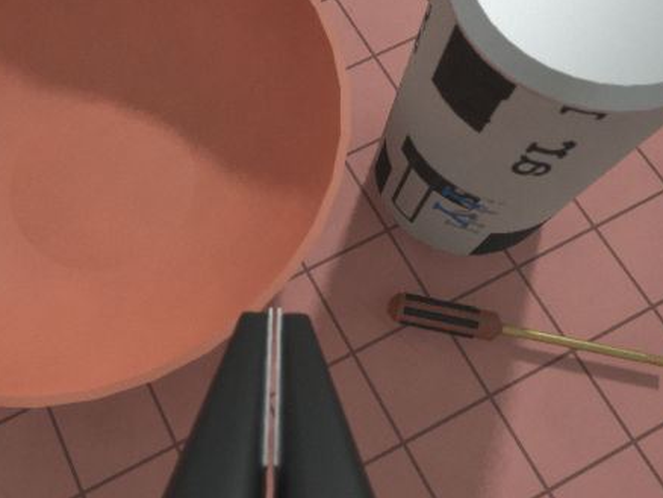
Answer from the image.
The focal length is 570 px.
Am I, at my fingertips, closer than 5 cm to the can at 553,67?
Nope.

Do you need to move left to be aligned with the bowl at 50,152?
Yep.

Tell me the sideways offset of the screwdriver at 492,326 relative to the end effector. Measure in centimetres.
8.1 cm right.

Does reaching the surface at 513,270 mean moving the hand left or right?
Right.

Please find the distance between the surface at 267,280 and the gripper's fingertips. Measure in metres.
0.072 m.

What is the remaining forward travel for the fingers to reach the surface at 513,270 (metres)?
0.100 m.

